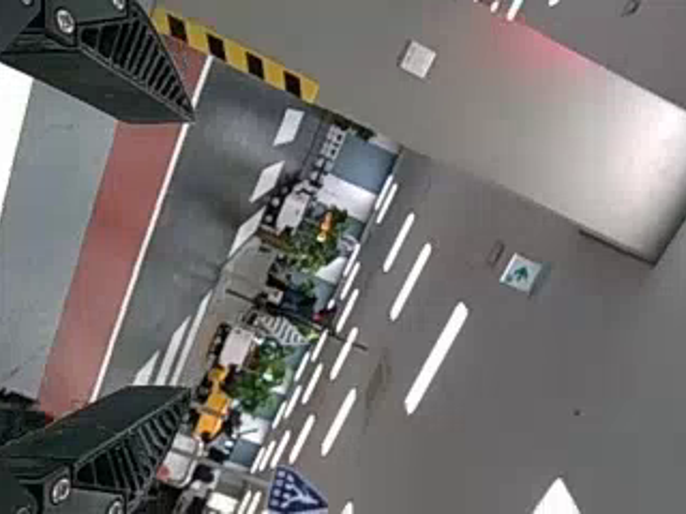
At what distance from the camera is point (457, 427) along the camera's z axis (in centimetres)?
361.9

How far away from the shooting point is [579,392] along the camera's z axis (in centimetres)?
243.8

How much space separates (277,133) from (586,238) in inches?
187.25

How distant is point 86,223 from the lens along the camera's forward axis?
234.4cm

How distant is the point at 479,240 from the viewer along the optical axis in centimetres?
489.3

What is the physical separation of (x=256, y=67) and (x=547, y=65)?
1.331 meters

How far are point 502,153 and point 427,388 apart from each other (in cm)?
300.9

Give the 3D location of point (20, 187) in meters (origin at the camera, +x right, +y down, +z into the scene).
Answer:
(-1.189, -0.258, 1.749)

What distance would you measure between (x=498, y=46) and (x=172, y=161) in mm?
2242

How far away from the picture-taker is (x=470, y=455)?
128.16 inches

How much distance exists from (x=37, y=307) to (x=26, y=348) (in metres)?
0.239

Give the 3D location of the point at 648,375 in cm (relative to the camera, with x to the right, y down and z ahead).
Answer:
(139.4, 54.4, 204.2)

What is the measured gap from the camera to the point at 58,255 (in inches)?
87.96

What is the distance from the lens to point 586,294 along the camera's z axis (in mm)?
2728

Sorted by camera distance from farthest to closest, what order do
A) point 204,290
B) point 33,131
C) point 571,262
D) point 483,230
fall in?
point 204,290 > point 483,230 > point 571,262 > point 33,131

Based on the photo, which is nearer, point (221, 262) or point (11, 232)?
point (11, 232)

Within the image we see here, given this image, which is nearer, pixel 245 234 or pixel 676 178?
pixel 676 178

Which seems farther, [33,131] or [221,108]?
[221,108]

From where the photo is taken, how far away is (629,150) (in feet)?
7.009

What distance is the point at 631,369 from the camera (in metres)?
2.157

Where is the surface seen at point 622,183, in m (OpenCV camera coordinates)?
(1.356, -0.359, 2.175)

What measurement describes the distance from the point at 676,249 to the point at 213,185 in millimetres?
3780

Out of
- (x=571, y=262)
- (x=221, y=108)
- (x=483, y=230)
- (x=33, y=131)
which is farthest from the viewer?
(x=483, y=230)
